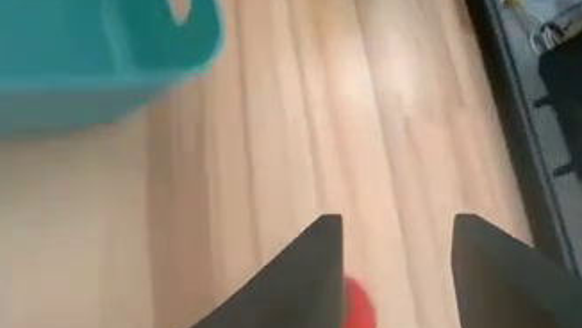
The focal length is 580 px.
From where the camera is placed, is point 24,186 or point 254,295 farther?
point 24,186

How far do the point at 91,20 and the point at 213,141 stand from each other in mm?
73

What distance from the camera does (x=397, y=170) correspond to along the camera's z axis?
0.338m

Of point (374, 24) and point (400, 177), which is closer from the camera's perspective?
point (400, 177)

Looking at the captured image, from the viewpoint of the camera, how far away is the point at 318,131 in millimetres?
312

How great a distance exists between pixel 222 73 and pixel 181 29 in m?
0.058

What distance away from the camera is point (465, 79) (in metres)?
0.419

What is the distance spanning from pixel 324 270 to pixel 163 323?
0.527 ft

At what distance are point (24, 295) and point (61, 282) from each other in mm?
12

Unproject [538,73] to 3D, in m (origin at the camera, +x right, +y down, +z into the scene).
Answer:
(1.056, -0.384, 2.359)

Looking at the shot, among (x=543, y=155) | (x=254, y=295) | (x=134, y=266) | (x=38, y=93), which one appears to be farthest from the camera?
(x=543, y=155)

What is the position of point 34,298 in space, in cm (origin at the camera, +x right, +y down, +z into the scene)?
(-8.5, 4.5, 20.5)

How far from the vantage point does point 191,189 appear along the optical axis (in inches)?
10.07

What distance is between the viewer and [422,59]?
39.4 cm

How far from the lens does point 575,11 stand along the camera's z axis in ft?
8.970

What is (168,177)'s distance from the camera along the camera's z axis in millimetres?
251

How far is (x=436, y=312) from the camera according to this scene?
1.040ft

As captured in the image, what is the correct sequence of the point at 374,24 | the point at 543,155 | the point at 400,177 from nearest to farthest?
the point at 400,177 → the point at 374,24 → the point at 543,155

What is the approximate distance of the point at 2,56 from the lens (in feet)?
0.734

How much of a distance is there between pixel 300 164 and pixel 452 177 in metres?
0.122

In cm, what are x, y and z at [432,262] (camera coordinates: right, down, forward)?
(8.2, 5.7, 32.9)

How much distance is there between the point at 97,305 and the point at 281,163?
0.360ft

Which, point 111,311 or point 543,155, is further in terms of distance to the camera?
point 543,155
